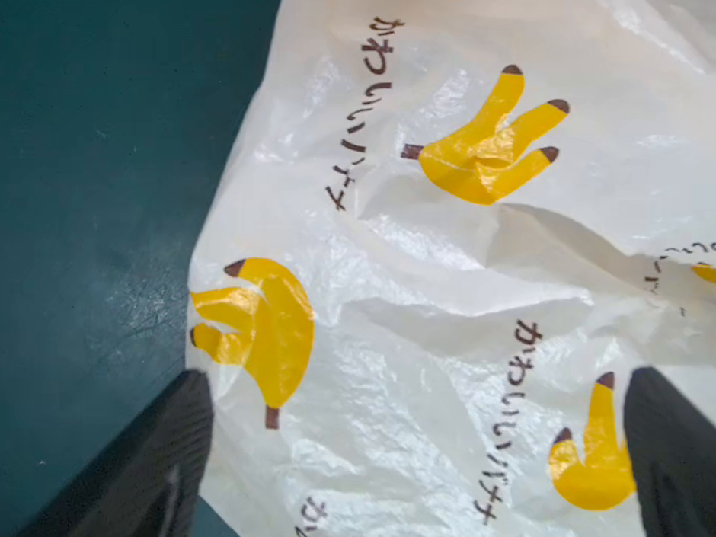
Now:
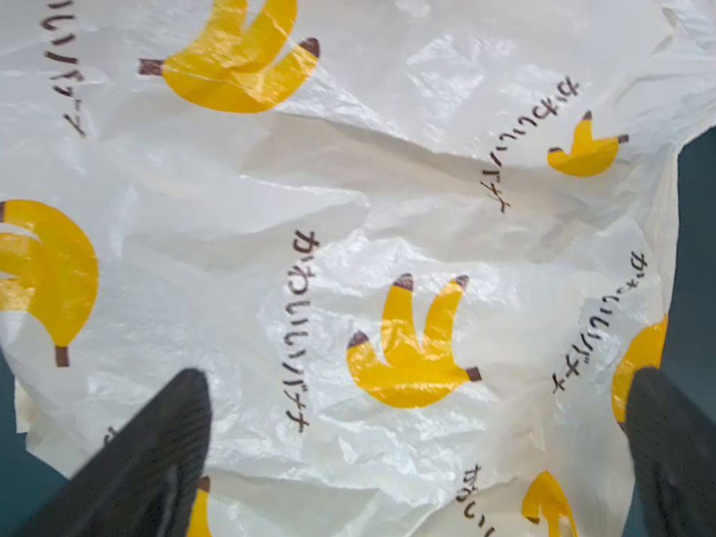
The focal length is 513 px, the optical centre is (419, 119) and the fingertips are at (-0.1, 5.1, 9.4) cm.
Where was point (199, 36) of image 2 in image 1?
[460, 129]
